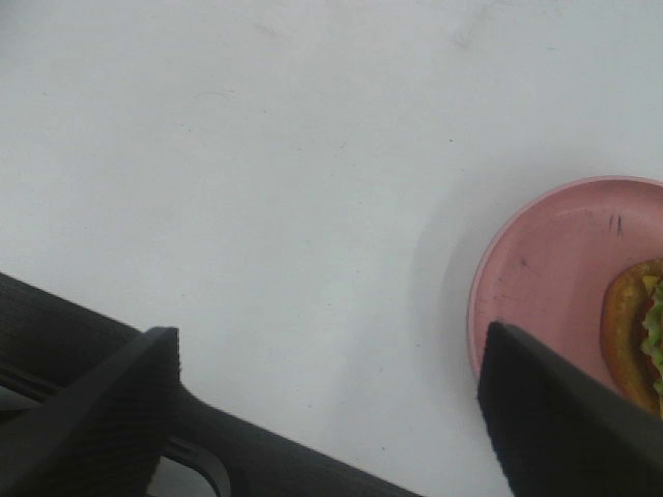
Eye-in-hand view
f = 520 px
For the fingers to line up with the burger located at (633, 332), the hand should shift 0.186 m to the right.
Centering the tool tip on the pink plate located at (539, 269) calls for a sideways translation of 0.143 m to the right.
